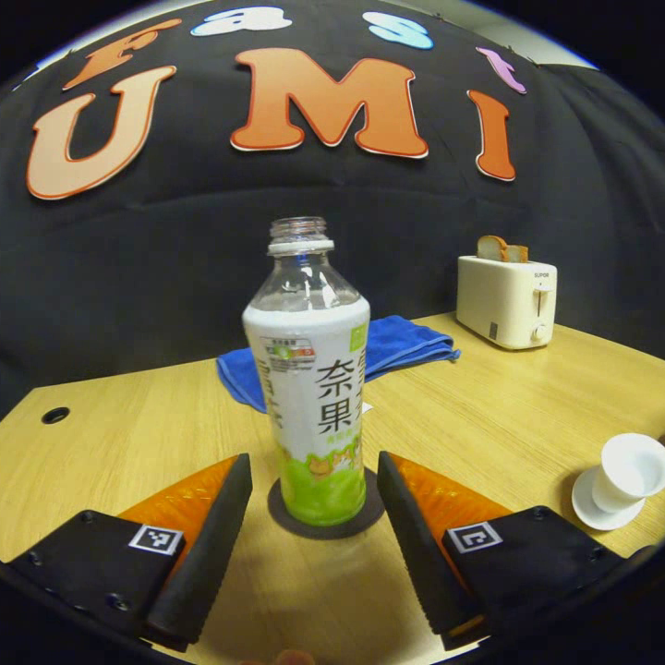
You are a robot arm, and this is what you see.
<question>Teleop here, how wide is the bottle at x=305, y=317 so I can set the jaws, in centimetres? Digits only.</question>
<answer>4.8</answer>
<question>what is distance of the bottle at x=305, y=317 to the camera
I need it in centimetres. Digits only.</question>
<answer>11.4</answer>
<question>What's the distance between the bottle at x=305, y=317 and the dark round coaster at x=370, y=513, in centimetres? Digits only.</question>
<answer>17.3</answer>
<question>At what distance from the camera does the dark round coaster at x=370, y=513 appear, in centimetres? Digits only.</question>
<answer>17.7</answer>
